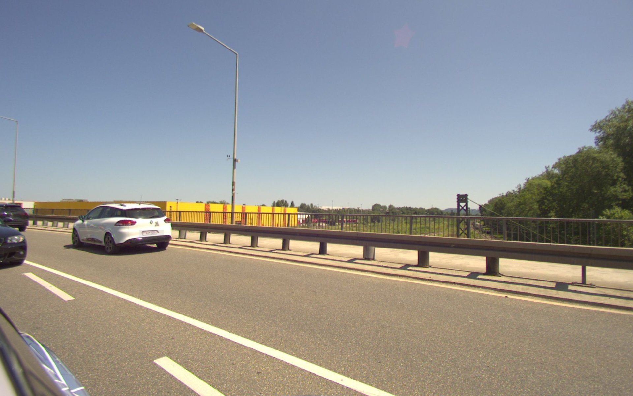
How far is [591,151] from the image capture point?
62.8 m

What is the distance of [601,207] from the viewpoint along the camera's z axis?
67749 mm

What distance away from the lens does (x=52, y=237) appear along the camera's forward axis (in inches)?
578

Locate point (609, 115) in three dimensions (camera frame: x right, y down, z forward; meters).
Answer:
(64.14, -16.96, 70.83)

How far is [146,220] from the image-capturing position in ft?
29.8

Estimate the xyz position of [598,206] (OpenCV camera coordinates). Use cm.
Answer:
(5871, 189, 6720)

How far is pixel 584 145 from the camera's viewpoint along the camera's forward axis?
6715 cm

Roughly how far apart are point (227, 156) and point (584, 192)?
8417cm

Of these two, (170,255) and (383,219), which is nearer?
(170,255)

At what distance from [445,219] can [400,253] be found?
1.79 meters

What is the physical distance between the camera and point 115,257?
8968 mm

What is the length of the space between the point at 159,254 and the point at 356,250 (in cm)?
572

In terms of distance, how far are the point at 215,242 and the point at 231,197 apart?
154 inches

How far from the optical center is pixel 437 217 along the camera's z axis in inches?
374

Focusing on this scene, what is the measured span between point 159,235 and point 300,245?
4.27 metres

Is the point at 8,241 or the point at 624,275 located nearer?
the point at 624,275

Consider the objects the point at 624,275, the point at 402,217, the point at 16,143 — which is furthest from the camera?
the point at 16,143

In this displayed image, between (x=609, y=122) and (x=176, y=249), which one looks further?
(x=609, y=122)

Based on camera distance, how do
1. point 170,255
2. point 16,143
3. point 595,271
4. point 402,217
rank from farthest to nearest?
point 16,143 > point 402,217 > point 170,255 > point 595,271

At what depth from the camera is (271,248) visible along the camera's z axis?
9.93 m

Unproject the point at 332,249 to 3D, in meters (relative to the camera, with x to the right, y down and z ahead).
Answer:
(0.62, 1.53, 9.74)

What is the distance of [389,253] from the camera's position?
885 cm

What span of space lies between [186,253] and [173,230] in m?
0.77
